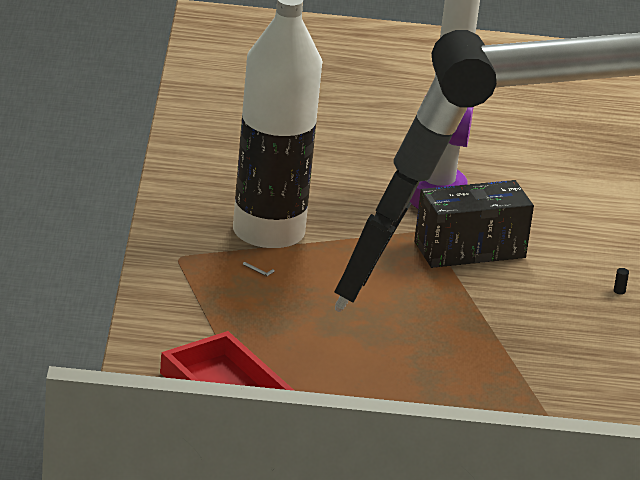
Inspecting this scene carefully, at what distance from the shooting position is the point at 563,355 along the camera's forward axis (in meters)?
3.149

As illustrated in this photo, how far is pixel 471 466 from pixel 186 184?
0.965 metres

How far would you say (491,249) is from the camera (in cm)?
329.3

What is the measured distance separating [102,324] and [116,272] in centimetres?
15.7

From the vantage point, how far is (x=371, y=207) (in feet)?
11.116

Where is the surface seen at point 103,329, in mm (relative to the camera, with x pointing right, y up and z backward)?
(-346, -143, -4402)

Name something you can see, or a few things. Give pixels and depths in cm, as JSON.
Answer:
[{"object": "bottle", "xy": [277, 132], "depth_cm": 320.2}]

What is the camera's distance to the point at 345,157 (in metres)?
3.486

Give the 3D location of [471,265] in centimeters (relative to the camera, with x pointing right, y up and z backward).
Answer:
(18.1, -3.1, -329.5)

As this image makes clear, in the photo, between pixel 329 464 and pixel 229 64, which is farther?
pixel 229 64

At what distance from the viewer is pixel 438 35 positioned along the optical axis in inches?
149.24

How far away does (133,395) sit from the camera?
2.499m

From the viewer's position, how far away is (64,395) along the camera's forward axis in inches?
98.55

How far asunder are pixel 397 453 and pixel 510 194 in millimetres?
828

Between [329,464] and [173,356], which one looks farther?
[173,356]

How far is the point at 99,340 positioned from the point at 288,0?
1332 mm

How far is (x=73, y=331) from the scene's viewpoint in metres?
4.390

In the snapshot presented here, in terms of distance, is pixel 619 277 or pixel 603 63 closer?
pixel 603 63
